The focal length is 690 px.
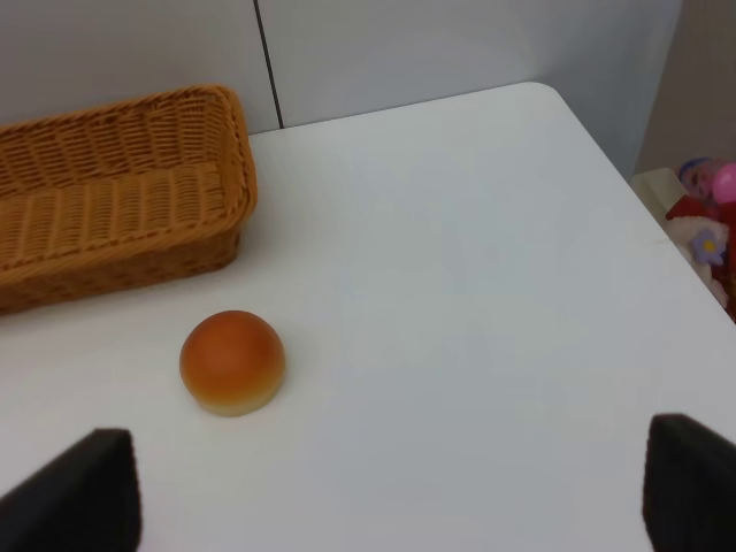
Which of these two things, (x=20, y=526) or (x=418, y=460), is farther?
(x=418, y=460)

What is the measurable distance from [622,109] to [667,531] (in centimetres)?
77.4

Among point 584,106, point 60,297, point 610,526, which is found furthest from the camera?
point 584,106

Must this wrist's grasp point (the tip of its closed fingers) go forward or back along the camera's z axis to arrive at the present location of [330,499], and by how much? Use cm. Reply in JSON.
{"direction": "forward", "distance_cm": 29.4}

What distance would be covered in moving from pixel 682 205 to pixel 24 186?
54.75 inches

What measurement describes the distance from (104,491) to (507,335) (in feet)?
1.344

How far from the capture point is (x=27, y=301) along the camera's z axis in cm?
53.7

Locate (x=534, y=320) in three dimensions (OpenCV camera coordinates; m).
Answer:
(0.121, 0.028, 0.499)

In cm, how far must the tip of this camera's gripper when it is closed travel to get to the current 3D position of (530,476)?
31.9

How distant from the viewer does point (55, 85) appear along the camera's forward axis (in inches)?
24.48

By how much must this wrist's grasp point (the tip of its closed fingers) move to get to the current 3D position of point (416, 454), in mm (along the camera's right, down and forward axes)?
(27, 77, 310)

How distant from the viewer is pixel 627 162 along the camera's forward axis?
87.3 cm

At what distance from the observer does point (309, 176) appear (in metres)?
0.652

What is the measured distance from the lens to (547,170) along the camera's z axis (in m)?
0.625

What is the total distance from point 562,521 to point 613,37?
53.3cm

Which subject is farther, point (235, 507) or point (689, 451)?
point (235, 507)

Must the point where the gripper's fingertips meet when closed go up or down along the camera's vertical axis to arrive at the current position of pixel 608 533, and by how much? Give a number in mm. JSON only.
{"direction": "down", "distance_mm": 108}

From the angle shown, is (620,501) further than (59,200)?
No

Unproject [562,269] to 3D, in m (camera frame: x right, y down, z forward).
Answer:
(0.151, -0.009, 0.532)

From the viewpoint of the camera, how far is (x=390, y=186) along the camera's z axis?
629mm

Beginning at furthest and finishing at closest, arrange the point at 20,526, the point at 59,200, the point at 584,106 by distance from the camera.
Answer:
1. the point at 584,106
2. the point at 59,200
3. the point at 20,526

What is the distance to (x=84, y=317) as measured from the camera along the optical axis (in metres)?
0.543

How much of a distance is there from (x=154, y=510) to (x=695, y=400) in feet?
1.115

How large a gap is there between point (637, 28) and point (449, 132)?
0.234 meters

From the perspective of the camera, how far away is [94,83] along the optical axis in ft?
2.066

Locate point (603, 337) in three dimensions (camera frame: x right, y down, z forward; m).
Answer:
(0.164, 0.039, 0.482)

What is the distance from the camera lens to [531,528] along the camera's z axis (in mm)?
391
